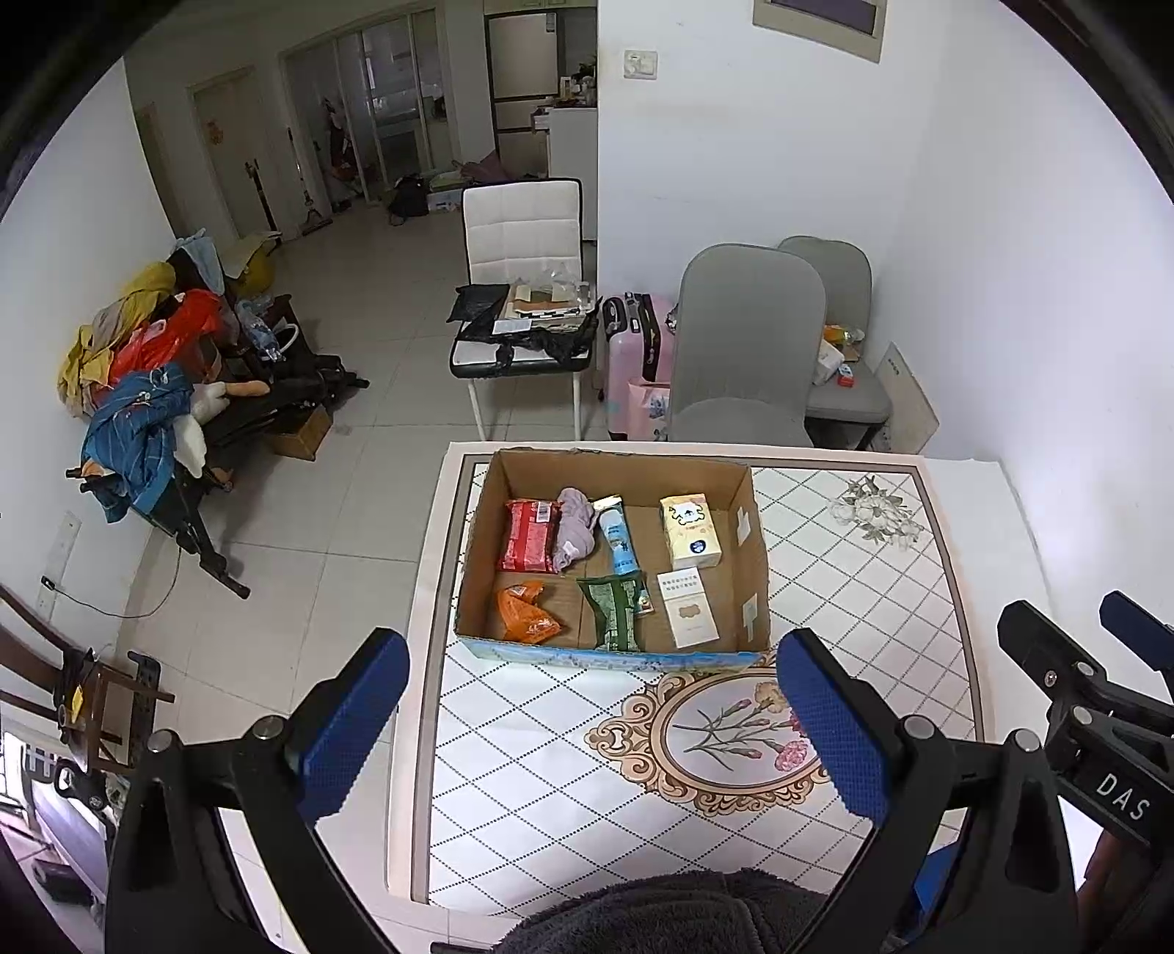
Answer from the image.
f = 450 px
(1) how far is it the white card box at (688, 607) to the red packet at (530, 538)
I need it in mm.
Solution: My estimate is 219 millimetres.
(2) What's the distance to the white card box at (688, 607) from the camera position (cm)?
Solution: Looks like 54.0 centimetres.
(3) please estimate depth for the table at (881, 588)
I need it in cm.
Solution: Somewhere near 56.7 centimetres.
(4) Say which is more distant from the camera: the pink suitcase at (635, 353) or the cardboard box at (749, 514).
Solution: The pink suitcase is the more distant one.
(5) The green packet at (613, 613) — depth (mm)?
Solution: About 501 millimetres from the camera.
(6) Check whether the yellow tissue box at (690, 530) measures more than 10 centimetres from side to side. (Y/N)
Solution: N
